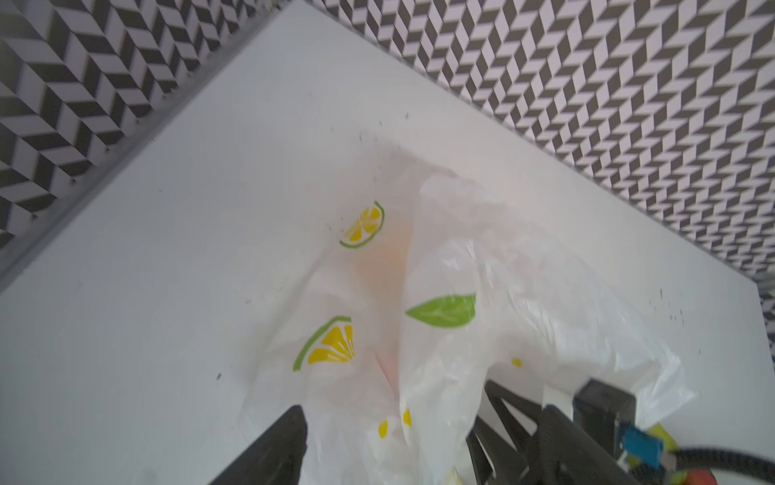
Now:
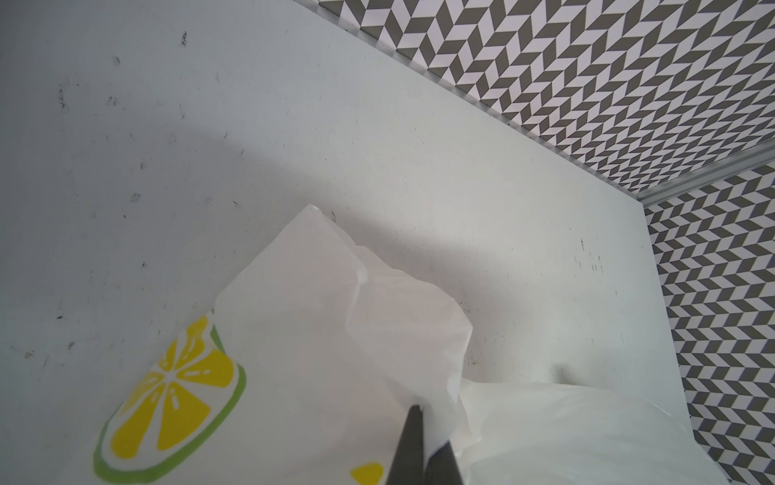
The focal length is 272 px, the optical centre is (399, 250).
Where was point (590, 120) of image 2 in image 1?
[677, 187]
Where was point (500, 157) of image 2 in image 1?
[578, 202]
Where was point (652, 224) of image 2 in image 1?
out of view
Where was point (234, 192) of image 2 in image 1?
[396, 180]
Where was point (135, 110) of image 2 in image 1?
[364, 136]
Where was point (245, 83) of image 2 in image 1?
[412, 130]
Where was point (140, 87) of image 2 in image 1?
[368, 127]
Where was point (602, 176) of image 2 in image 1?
[702, 247]
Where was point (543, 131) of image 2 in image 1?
[628, 192]
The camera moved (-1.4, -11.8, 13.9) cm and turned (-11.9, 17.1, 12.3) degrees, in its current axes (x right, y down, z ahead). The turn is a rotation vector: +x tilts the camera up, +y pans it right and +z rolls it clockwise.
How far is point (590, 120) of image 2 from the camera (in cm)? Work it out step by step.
In image 1: (677, 187)
Lens distortion: small, but non-square pixels can throw off triangulation
Depth by eye ≈ 48.7 cm
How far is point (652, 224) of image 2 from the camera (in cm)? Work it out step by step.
In image 1: out of view, so can't triangulate
Depth by eye ≈ 70.2 cm
